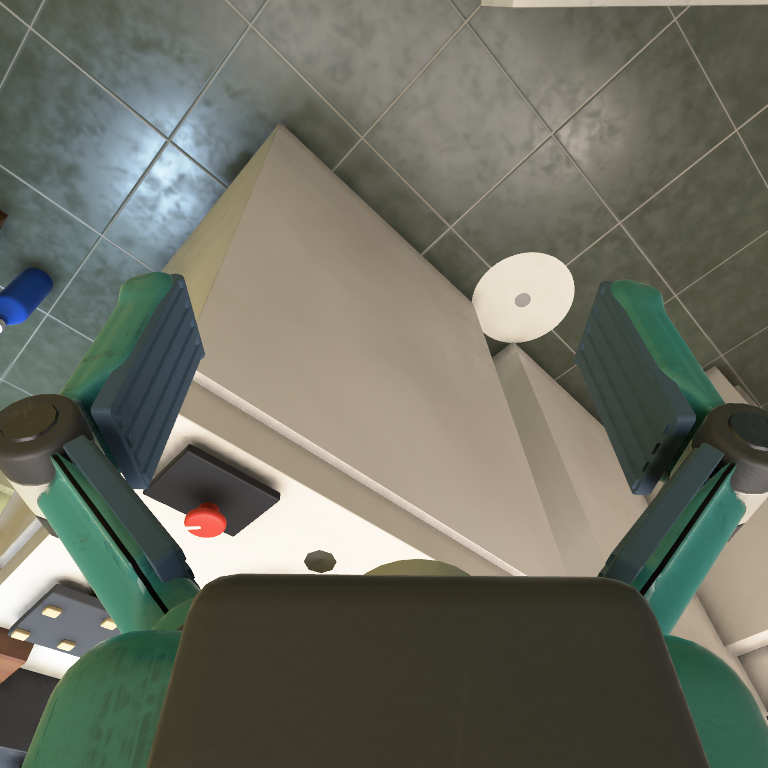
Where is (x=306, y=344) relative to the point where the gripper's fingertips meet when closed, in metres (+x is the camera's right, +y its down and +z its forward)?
(-0.098, -0.032, 0.543)

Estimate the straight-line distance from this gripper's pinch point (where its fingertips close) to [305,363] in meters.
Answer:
0.523

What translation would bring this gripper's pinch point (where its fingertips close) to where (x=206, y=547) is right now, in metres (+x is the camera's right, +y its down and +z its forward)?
(-0.192, 0.192, 0.447)

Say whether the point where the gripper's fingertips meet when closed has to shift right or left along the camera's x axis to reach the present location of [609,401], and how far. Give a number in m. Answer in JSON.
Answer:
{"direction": "right", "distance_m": 0.048}

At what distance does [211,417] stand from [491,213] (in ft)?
3.400

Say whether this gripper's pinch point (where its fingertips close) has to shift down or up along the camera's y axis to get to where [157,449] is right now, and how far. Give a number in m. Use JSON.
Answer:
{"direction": "down", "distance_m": 0.030}

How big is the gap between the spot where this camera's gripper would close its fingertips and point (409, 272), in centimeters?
110.1

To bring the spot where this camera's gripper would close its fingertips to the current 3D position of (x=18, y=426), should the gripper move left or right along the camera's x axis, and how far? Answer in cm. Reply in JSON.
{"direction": "left", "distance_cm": 6.2}

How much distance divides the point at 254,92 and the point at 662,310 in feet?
4.033

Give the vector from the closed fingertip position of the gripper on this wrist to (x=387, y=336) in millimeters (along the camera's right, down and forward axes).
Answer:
(4, -61, 754)

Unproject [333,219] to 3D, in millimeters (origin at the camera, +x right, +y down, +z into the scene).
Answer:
(-97, -316, 1047)

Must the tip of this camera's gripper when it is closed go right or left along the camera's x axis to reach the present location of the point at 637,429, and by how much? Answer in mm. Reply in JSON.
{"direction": "right", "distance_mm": 49}

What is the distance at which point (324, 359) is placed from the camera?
68.9cm

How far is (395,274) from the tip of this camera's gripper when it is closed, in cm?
101.2

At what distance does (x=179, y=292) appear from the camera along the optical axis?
124 mm

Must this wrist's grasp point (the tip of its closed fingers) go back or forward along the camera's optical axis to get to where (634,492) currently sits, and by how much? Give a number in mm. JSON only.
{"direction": "back", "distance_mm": 24}

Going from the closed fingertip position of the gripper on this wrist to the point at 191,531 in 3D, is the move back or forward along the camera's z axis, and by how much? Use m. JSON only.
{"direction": "forward", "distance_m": 0.345}

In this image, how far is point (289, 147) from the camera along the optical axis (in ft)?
3.668

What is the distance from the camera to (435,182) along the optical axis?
50.23 inches

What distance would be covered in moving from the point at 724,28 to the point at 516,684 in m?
1.477
